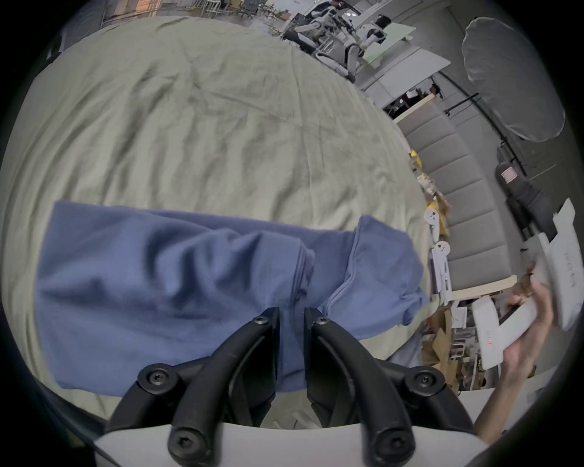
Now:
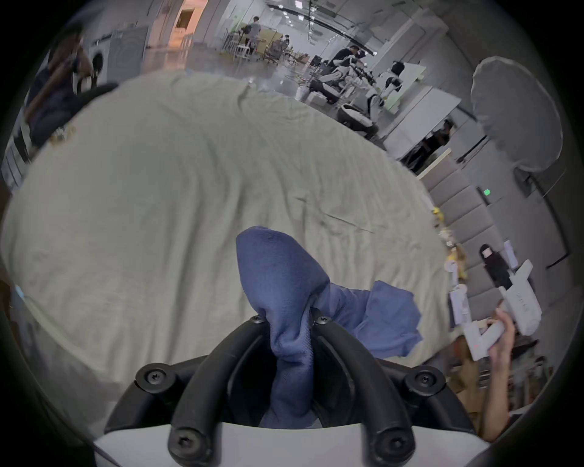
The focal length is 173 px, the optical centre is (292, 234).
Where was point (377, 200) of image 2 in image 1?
[318, 101]
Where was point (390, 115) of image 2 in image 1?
[370, 69]
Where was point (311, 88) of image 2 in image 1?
[284, 37]
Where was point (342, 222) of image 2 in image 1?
[226, 98]
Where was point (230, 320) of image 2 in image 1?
out of view
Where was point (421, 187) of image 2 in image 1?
[396, 128]
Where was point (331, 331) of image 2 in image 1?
on the gripper
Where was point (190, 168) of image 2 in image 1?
out of view
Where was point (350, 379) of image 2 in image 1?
on the gripper
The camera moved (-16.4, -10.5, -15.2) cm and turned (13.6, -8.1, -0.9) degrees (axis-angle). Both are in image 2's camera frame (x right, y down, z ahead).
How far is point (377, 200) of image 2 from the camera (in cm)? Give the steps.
Same point in image 1: (318, 101)
Lens distortion: too large to triangulate
Estimated depth ≈ 50.9 cm
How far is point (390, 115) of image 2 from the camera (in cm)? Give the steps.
Same point in image 1: (370, 69)
Lens distortion: too large to triangulate
Estimated depth ≈ 283.3 cm
